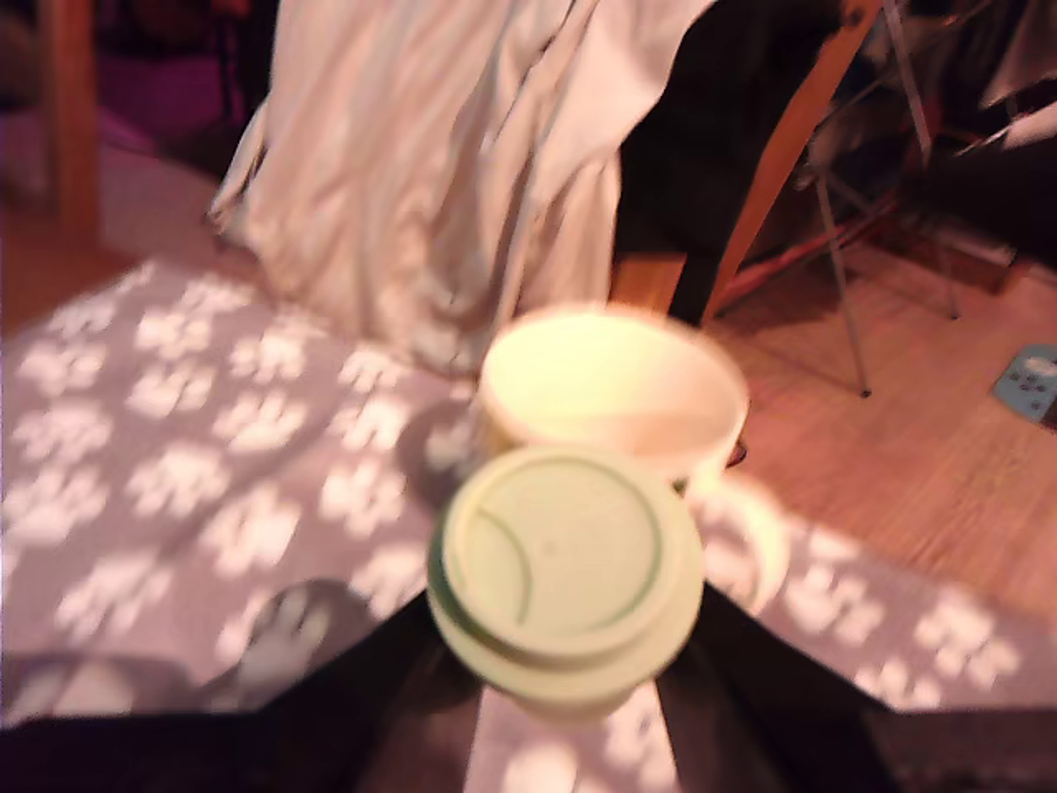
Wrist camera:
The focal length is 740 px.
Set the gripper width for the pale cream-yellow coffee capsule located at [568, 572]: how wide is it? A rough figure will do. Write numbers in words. Three centimetres.
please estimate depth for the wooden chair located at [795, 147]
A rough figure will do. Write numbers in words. Sixty-five centimetres.
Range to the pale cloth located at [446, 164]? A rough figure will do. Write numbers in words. Forty-nine centimetres.
